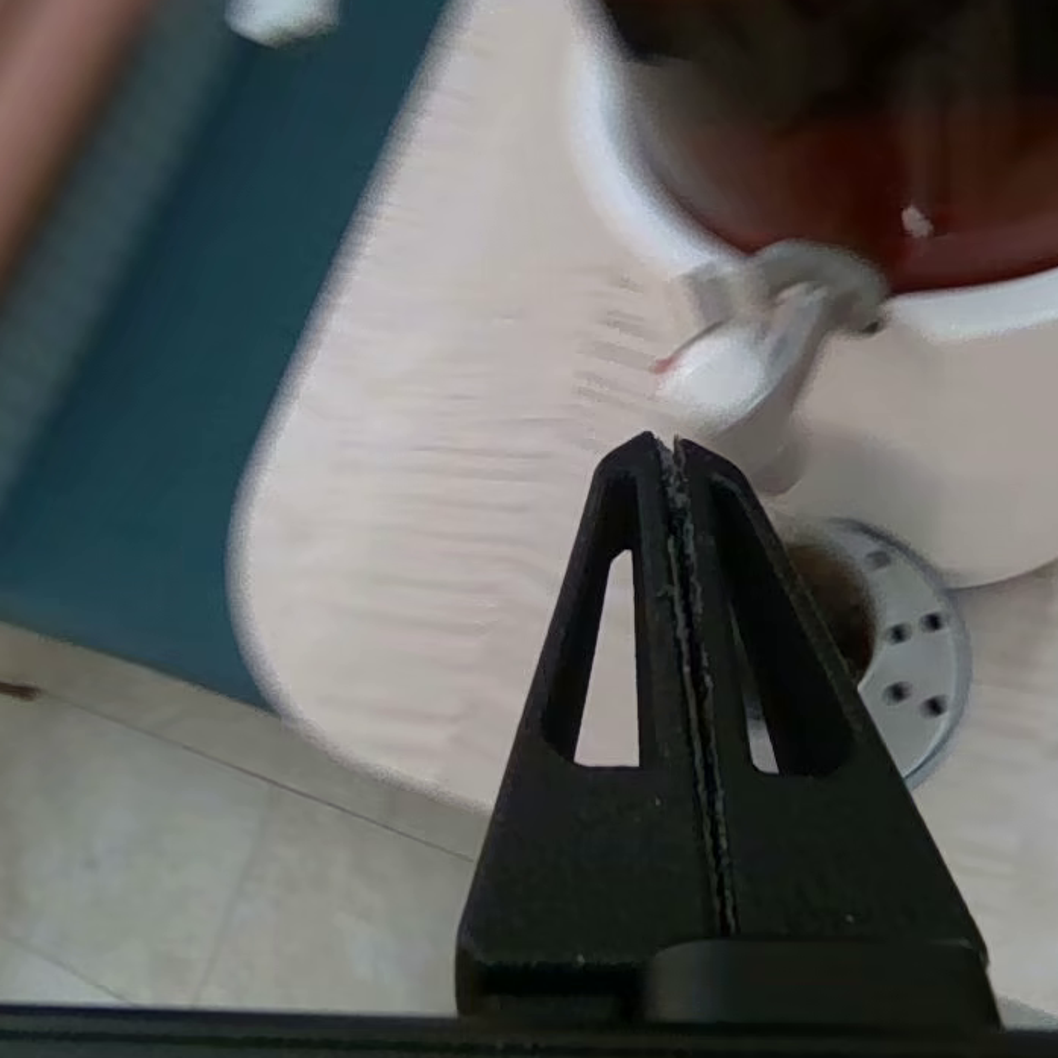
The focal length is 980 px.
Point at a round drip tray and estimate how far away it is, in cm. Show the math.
Pixel: (878, 592)
Edge pixels: (842, 521), (950, 736)
Size in pixels = √((950 - 842)² + (736 - 521)²) = 241 px
Real size ≈ 9.7 cm
Distance = focal length × real size / size in pixels = 980 × 9.7 / 241 = 39.4 cm
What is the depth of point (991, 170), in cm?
20.8
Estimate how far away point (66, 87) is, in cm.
103.4
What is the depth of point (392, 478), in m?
0.57
